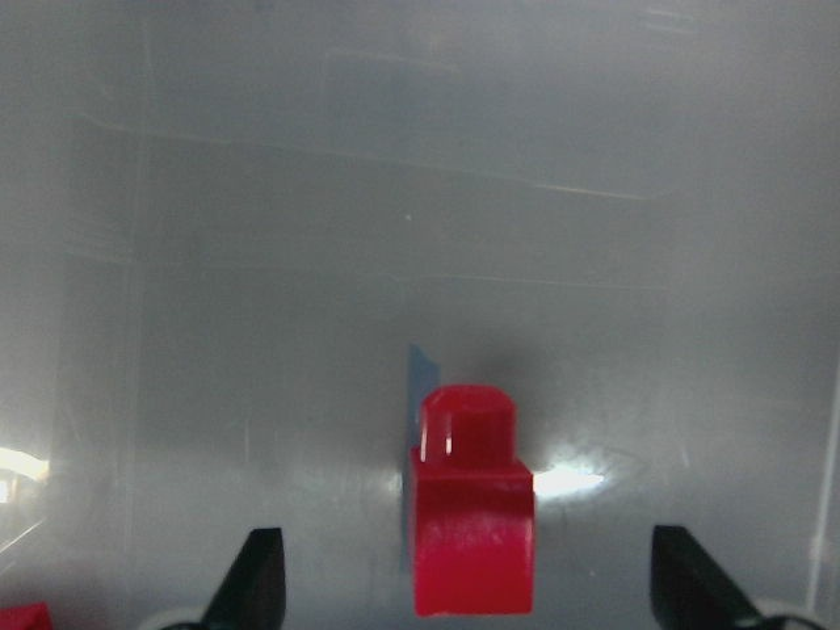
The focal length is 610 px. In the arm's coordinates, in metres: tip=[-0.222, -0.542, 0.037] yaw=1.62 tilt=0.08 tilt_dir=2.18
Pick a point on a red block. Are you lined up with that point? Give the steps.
Red block: at (473, 532)
Going straight down, the gripper lands at: (470, 535)
Gap right in the image ≈ 0.000 m
Gap up in the image ≈ 0.003 m
Image right, in the arm's axes = (cos(yaw), sin(yaw)) = (cos(1.62), sin(1.62)) = (-0.049, 0.999)
Image up, in the arm's axes = (-sin(yaw), cos(yaw)) = (-0.999, -0.049)
Move = gap right × image right + gap up × image up = 0.000 × (-0.049, 0.999) + 0.003 × (-0.999, -0.049) = (-0.003, 0.000) m
Target = tip + move = (-0.222, -0.542) + (-0.003, 0.000) = (-0.225, -0.542) m
Length of the move = √((-0.003)² + 0.000²) = 0.003 m
Lined up (within 0.02 m)? 0.003 < 0.02, so yes
